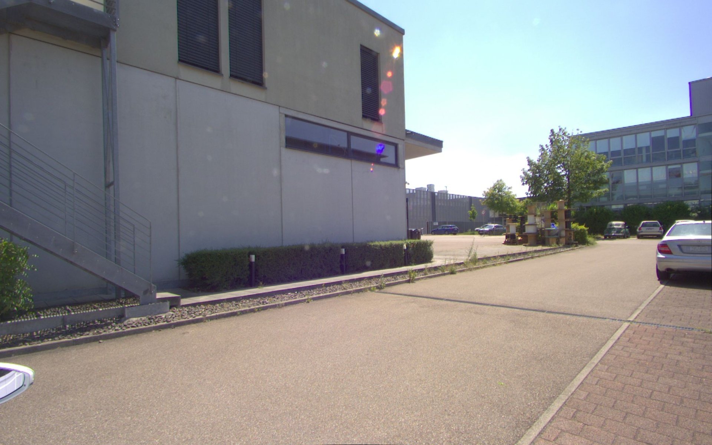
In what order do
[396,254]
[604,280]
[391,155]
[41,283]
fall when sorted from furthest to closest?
[391,155] > [396,254] > [604,280] > [41,283]

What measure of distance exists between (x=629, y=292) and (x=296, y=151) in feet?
29.7

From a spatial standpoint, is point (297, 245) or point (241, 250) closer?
point (241, 250)

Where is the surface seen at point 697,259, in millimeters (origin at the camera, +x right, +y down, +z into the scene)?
(7606, 655, 8111)

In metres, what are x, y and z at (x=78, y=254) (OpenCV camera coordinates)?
(-4.18, 0.36, 5.47)

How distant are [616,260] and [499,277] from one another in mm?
7536

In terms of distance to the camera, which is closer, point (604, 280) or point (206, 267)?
point (206, 267)

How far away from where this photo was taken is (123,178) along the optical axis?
7.85 metres

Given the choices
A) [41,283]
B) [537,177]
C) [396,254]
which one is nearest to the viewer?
[41,283]

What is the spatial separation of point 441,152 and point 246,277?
1160 centimetres

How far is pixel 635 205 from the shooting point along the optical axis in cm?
3668

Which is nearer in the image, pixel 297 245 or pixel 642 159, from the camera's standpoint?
pixel 297 245

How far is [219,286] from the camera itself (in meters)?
8.12

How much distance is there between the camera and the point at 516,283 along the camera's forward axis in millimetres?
9597

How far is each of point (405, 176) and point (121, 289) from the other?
10704 mm

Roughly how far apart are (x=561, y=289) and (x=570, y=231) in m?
18.1

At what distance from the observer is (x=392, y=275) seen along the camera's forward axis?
10.6 metres

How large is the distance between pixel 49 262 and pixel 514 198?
46411mm

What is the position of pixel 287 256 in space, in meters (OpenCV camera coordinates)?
(-1.76, 0.67, 9.30)

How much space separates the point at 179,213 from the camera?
8.66 m

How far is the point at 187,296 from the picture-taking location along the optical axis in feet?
24.1

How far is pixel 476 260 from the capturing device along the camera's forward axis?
13.7m

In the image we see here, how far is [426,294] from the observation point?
829 cm
